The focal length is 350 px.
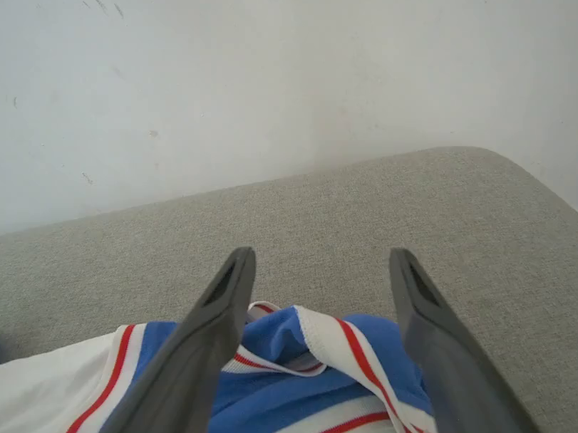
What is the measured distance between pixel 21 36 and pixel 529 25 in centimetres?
62.5

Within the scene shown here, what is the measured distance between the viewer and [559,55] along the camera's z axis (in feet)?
1.507

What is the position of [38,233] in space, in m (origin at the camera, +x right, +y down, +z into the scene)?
(-0.291, 0.021, 0.429)

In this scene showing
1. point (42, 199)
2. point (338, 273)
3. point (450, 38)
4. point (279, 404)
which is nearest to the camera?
point (279, 404)

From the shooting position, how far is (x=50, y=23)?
426 millimetres

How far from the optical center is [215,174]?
1.780 ft

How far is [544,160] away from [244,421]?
0.627 meters

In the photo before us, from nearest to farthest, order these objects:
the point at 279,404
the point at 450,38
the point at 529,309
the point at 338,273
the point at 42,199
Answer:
the point at 279,404, the point at 529,309, the point at 338,273, the point at 450,38, the point at 42,199

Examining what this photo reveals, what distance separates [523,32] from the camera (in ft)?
1.447

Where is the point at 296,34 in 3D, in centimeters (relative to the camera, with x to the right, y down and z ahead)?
(0.9, -22.1, 43.8)

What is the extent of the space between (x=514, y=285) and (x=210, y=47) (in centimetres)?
42.0

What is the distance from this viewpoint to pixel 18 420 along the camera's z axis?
0.636ft

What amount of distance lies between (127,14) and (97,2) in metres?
0.031

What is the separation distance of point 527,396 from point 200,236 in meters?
0.306

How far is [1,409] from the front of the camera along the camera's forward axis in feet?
0.649

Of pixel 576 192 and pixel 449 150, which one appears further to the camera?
pixel 576 192

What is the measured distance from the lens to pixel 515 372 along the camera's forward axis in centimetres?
19.4

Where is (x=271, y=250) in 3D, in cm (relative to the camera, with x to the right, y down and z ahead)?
(-1.7, 3.2, 32.8)

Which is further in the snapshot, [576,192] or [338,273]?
[576,192]

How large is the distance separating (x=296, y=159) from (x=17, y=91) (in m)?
0.363

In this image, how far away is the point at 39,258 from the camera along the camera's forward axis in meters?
0.379

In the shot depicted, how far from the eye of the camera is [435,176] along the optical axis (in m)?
0.398

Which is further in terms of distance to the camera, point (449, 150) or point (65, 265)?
point (449, 150)
